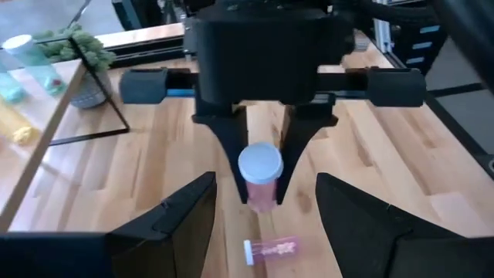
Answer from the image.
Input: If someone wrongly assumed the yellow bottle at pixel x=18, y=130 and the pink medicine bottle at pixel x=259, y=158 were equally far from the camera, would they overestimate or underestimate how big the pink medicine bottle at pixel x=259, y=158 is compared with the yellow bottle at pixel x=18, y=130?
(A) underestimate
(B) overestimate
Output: B
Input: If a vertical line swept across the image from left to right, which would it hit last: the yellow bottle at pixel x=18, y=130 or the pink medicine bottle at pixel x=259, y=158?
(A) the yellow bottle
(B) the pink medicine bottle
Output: B
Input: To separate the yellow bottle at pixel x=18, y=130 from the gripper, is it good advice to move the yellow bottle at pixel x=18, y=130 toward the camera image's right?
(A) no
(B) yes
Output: A
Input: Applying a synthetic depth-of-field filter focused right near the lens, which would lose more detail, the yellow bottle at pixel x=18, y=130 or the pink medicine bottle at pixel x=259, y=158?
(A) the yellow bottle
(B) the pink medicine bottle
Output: A
